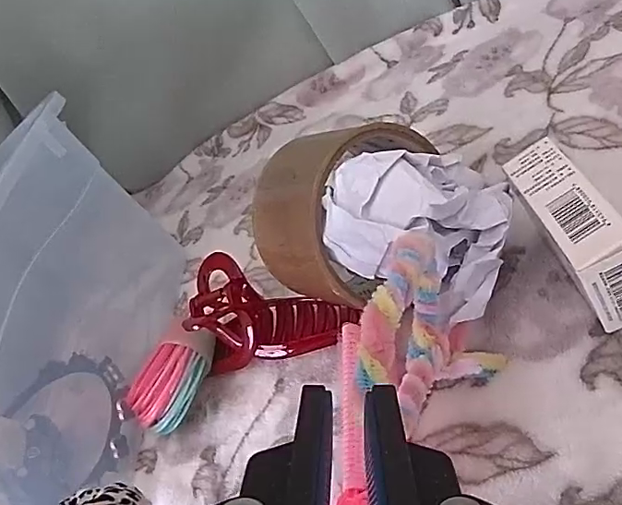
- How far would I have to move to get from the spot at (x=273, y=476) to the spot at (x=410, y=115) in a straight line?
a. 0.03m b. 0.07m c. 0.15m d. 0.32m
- d
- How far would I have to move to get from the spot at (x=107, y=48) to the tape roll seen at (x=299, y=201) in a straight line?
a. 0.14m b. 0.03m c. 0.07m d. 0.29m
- d
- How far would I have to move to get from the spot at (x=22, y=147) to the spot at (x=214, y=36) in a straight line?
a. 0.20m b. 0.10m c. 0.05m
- a
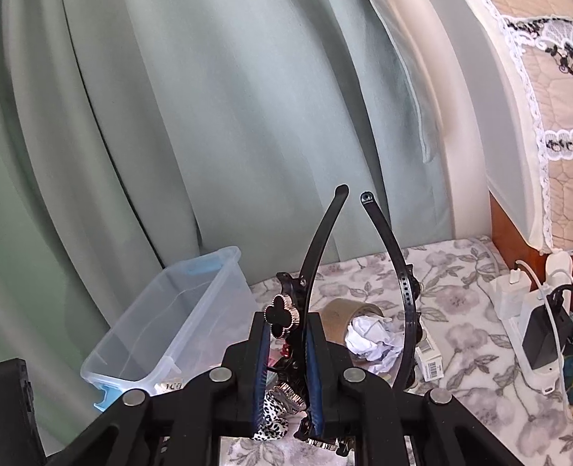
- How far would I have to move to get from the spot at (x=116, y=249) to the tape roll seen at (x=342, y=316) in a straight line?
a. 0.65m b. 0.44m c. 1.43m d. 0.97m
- b
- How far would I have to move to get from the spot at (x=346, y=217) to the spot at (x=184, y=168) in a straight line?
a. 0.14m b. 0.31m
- b
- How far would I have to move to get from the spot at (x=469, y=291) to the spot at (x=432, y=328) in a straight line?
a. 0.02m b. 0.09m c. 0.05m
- b
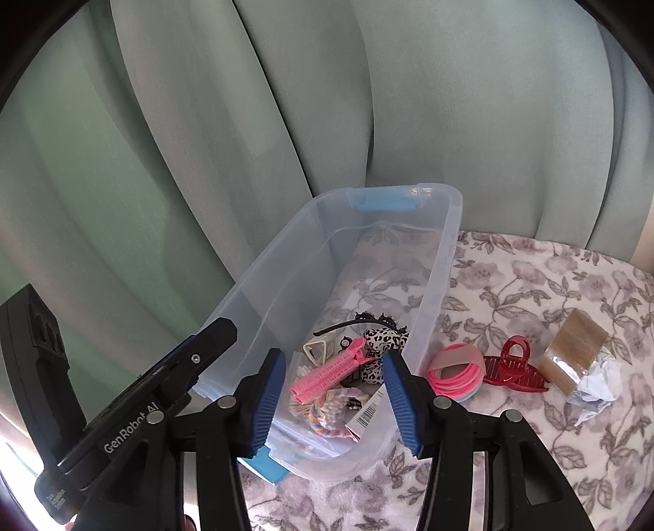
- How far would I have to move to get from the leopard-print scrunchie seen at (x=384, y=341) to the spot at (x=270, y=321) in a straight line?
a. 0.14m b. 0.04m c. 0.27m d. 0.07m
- a
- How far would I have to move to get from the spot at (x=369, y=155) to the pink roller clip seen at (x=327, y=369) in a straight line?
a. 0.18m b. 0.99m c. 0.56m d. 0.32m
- d
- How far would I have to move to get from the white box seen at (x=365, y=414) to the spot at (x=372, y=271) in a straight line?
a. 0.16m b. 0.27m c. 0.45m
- b
